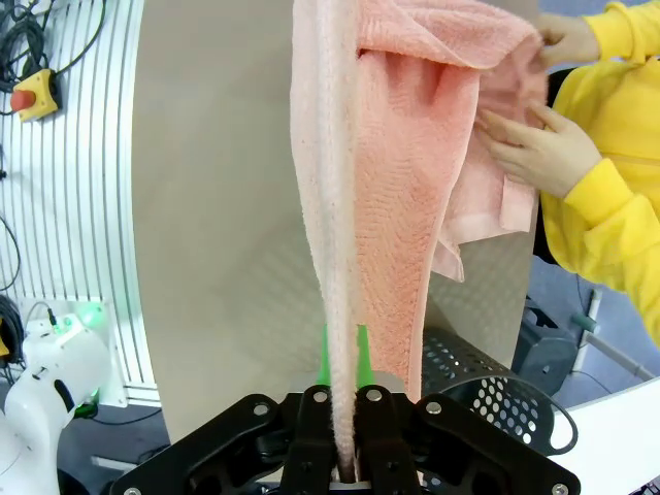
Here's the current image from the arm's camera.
**Question:** In terms of distance from the camera, by what margin does the spot at pixel x=145, y=368 exceed the spot at pixel x=391, y=134?
**Answer:** ~248mm.

**Question:** Of the spot at pixel x=442, y=281 and the spot at pixel x=624, y=337, which is a longer way from the camera?
**Answer:** The spot at pixel x=624, y=337.

**Question:** Need the closer of the spot at pixel x=259, y=242 and the spot at pixel x=467, y=358 to the camera.
**Answer:** The spot at pixel x=467, y=358.

**Question:** depth from camera for the spot at pixel x=73, y=461
**Answer:** ~1625mm.

**Question:** I need the actual distance from the spot at pixel x=73, y=461 to the spot at pixel x=442, y=281, not the on-screen one.
**Answer:** ~2392mm.

**Question:** Measure the straight-line distance from the spot at pixel x=624, y=337 to the spot at pixel x=391, y=134.
**Answer:** ~2263mm.

